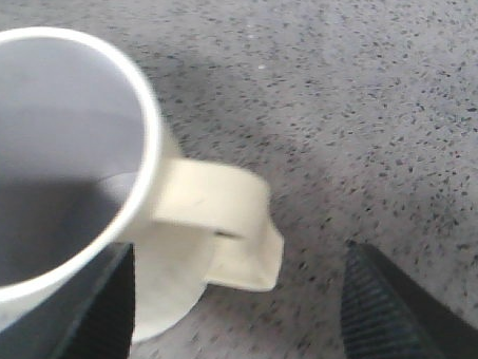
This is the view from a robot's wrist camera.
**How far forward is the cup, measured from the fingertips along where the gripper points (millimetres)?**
89 millimeters.

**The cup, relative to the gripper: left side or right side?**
Left.

